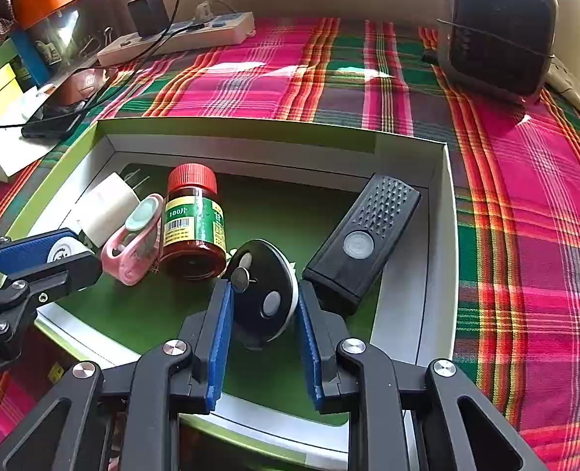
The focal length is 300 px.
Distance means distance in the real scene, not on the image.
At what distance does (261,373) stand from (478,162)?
188mm

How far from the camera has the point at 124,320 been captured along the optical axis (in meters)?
0.135

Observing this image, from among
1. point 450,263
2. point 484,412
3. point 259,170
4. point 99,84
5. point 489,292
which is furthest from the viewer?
point 99,84

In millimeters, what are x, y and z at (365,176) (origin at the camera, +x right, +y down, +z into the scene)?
(43, -33, 164)

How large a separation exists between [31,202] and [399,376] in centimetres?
22.1

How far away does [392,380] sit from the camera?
0.066 m

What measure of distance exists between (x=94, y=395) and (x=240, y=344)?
0.254ft

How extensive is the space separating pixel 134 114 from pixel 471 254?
11.63 inches

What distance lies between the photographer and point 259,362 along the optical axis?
12.2cm

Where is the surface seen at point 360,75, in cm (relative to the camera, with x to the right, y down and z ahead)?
(6.7, -14.4, 24.3)

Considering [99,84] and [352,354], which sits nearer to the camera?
[352,354]

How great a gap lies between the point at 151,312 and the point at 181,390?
0.276 ft

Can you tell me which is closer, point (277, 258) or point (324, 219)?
point (277, 258)

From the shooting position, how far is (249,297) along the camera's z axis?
115 millimetres

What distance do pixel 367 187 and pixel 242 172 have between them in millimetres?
84

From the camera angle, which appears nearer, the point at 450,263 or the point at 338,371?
the point at 338,371

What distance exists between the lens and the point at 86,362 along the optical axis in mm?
63

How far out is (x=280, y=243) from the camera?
0.154 meters

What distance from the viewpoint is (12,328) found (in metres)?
0.073

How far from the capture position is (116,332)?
5.16 inches

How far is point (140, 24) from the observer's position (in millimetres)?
324

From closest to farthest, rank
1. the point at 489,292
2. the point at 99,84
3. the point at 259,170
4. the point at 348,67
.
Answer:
the point at 489,292, the point at 259,170, the point at 348,67, the point at 99,84

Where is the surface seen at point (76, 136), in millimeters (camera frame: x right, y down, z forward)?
(-220, -100, 245)
